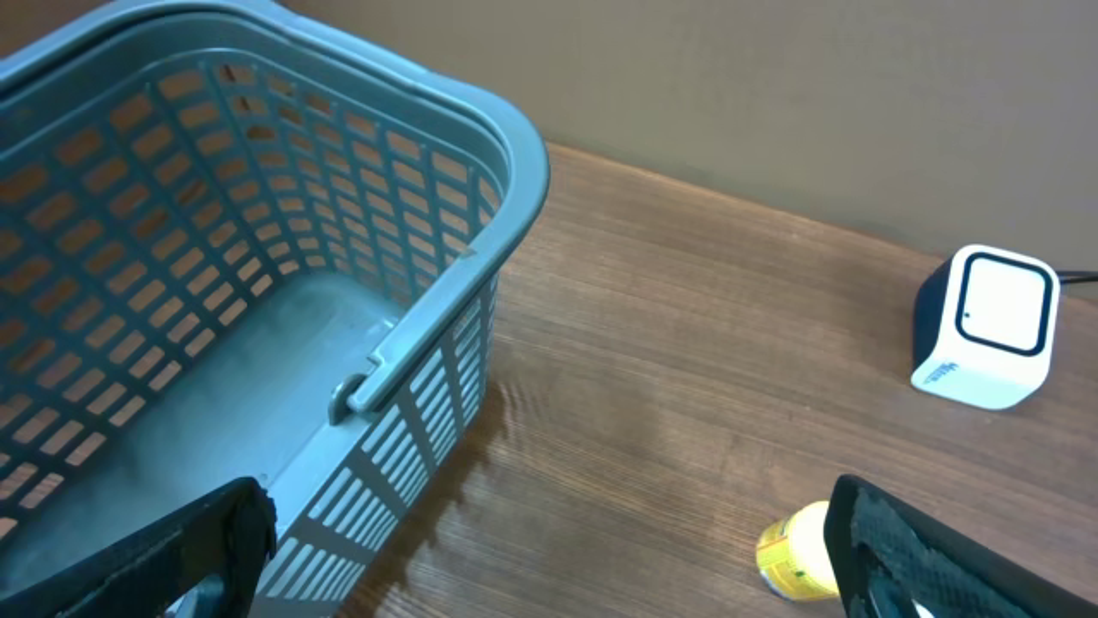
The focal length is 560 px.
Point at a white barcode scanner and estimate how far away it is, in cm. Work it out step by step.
Position in the image: (989, 294)
Edge pixels: (972, 403), (994, 247)
Size in the image = √((994 - 972)² + (403 - 247)²) = 158 px
Real size ≈ 14.2 cm
Distance from the camera = focal length · real size / size in the image = 560 · 14.2 / 158 = 50.3 cm
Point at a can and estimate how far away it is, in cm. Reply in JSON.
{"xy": [791, 548], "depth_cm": 37.9}
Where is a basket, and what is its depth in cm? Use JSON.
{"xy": [242, 155], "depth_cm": 41.3}
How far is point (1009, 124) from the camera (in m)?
0.488
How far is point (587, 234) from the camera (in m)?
0.612
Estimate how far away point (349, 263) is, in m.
0.501
